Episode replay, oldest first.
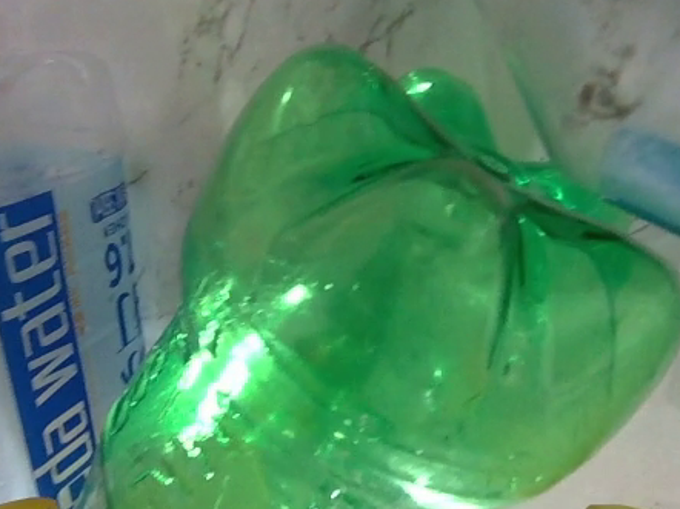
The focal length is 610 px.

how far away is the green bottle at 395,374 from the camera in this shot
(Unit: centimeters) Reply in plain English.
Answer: Close to 7.5 centimetres.
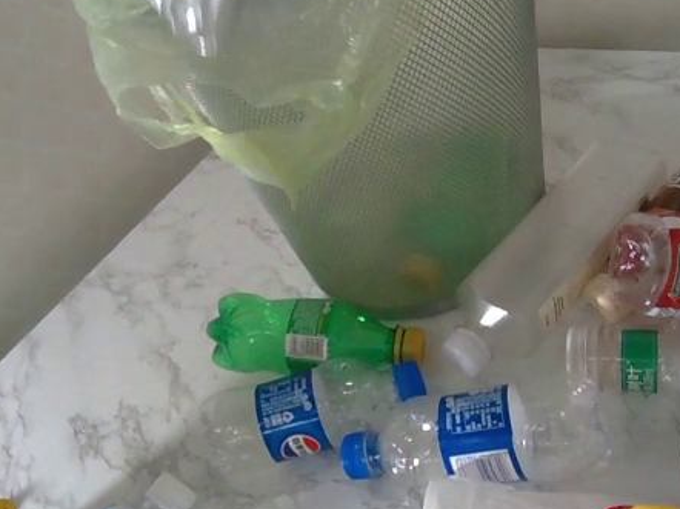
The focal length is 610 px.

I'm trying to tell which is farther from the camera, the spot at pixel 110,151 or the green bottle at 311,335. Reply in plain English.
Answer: I think the spot at pixel 110,151.
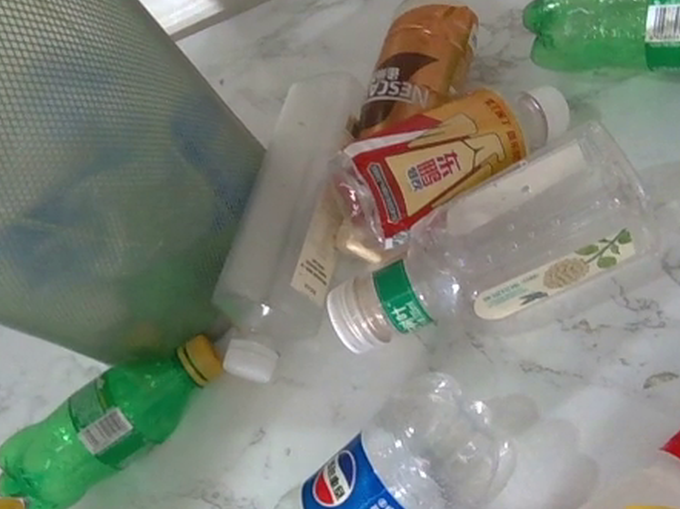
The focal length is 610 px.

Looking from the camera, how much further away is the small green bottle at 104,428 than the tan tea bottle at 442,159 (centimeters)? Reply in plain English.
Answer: 5.5 centimetres behind.
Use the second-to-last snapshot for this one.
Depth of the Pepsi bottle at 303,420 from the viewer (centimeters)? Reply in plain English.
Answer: Roughly 38.8 centimetres.
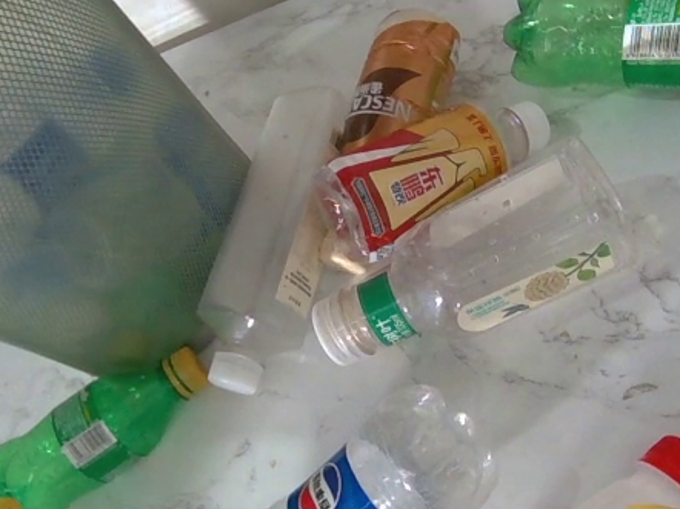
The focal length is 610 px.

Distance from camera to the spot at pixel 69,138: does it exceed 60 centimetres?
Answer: No
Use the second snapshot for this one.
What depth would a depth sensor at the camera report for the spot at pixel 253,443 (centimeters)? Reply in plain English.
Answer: Approximately 39.6 centimetres.
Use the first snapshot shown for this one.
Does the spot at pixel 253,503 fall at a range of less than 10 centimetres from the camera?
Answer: Yes
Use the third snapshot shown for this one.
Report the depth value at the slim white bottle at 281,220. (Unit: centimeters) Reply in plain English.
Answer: 37.5 centimetres or so.
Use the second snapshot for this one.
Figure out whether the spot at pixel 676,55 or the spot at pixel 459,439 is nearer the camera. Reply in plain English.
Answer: Looks like the spot at pixel 459,439.
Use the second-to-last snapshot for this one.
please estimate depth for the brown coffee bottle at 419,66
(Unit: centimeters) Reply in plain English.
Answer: 37.1 centimetres or so.
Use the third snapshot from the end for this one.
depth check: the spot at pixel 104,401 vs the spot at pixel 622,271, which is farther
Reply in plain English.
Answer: The spot at pixel 104,401, by depth.
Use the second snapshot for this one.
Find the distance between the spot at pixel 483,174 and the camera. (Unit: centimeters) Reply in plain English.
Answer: 39.4 centimetres from the camera.
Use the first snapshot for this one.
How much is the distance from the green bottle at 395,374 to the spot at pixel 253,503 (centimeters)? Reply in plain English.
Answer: It's about 2.7 centimetres.
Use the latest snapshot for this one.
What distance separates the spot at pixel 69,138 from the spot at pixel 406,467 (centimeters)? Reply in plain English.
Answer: Somewhere around 22.2 centimetres.
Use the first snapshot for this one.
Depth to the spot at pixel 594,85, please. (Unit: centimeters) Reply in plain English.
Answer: Approximately 9.7 centimetres.
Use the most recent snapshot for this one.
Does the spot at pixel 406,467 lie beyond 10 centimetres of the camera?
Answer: Yes
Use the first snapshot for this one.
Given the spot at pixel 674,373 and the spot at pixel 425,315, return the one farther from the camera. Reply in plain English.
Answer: The spot at pixel 674,373, by depth.
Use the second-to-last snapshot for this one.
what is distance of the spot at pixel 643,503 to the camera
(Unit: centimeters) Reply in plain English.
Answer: Depth: 22.5 centimetres.
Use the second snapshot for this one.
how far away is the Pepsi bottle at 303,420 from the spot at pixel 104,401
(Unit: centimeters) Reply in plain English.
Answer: I get 24.6 centimetres.
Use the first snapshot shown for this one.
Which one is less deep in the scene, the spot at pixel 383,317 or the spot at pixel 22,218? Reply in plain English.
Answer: The nearer one is the spot at pixel 383,317.
